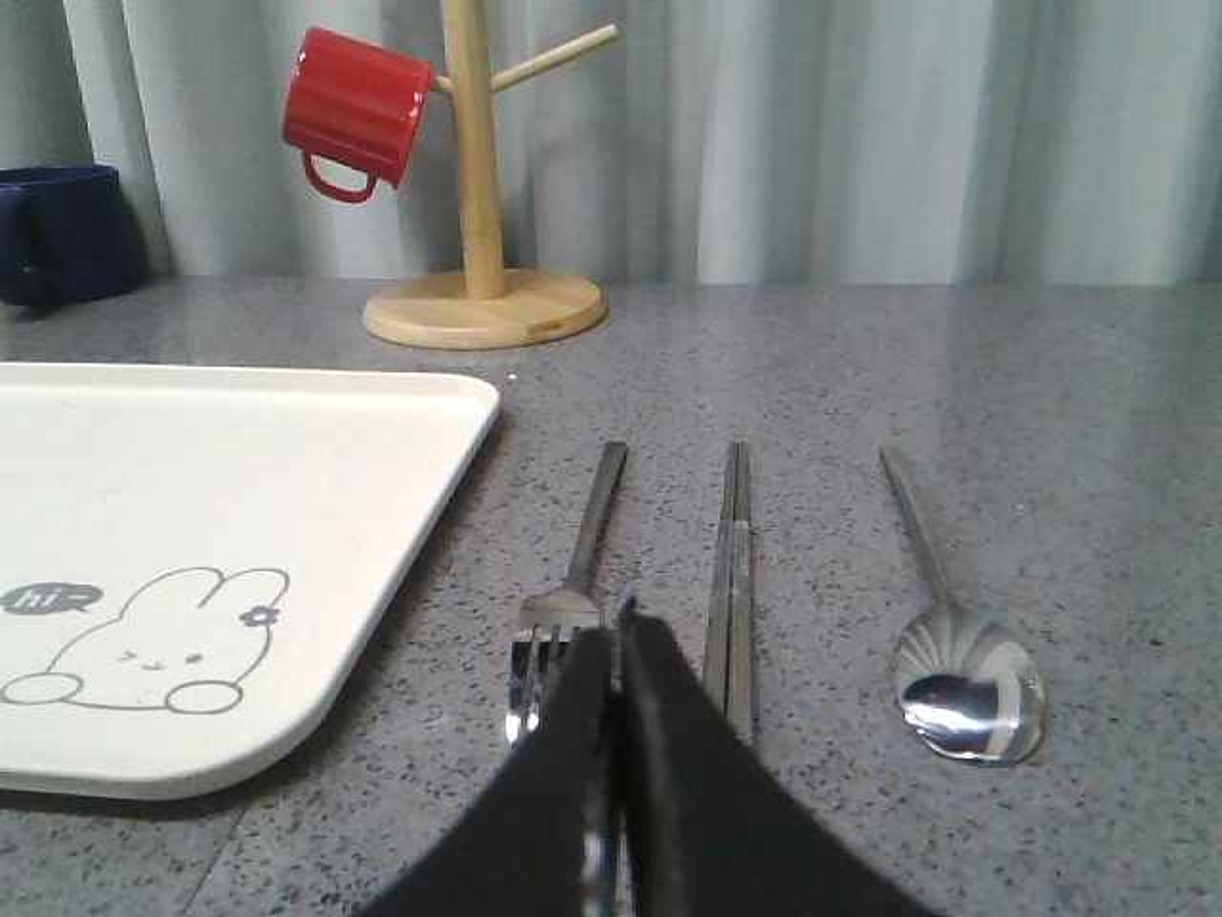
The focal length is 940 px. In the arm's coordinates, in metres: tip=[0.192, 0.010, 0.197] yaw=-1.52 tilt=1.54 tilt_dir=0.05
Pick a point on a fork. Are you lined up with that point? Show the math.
Fork: pixel (558, 612)
Where the gripper would land if lowered vertically: below the picture
Offset right in the picture ~ -0.019 m
Offset up in the picture ~ 0.131 m
Picture right, in the arm's axes = (cos(yaw), sin(yaw)) = (cos(-1.52), sin(-1.52)) = (0.051, -0.999)
Picture up, in the arm's axes = (-sin(yaw), cos(yaw)) = (0.999, 0.051)
Move = offset right * picture right + offset up * picture up = -0.019 * (0.051, -0.999) + 0.131 * (0.999, 0.051) = (0.130, 0.026) m
Goal = tip + move = (0.192, 0.010) + (0.130, 0.026) = (0.322, 0.036) m
Distance to move = sqrt(0.130**2 + 0.026**2) = 0.133 m
Lined up (within 0.02 m)? 0.133 >= 0.02, so no
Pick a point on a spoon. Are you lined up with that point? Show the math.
Spoon: pixel (969, 688)
Where the gripper would land if lowered vertically: below the picture
Offset right in the picture ~ 0.090 m
Offset up in the picture ~ 0.110 m
Picture right, in the arm's axes = (cos(yaw), sin(yaw)) = (cos(-1.52), sin(-1.52)) = (0.051, -0.999)
Picture up, in the arm's axes = (-sin(yaw), cos(yaw)) = (0.999, 0.051)
Move = offset right * picture right + offset up * picture up = 0.090 * (0.051, -0.999) + 0.110 * (0.999, 0.051) = (0.114, -0.084) m
Goal = tip + move = (0.192, 0.010) + (0.114, -0.084) = (0.306, -0.074) m
Distance to move = sqrt(0.114**2 + (-0.084)**2) = 0.142 m
Lined up (within 0.02 m)? 0.142 >= 0.02, so no
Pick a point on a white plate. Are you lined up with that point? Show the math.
White plate: pixel (214, 530)
Where the gripper would land if lowered vertically: below the picture
Offset right in the picture ~ -0.148 m
Offset up in the picture ~ 0.205 m
Picture right, in the arm's axes = (cos(yaw), sin(yaw)) = (cos(-1.52), sin(-1.52)) = (0.051, -0.999)
Picture up, in the arm's axes = (-sin(yaw), cos(yaw)) = (0.999, 0.051)
Move = offset right * picture right + offset up * picture up = -0.148 * (0.051, -0.999) + 0.205 * (0.999, 0.051) = (0.197, 0.158) m
Goal = tip + move = (0.192, 0.010) + (0.197, 0.158) = (0.389, 0.168) m
Distance to move = sqrt(0.197**2 + 0.158**2) = 0.253 m
Lined up (within 0.02 m)? 0.253 >= 0.02, so no
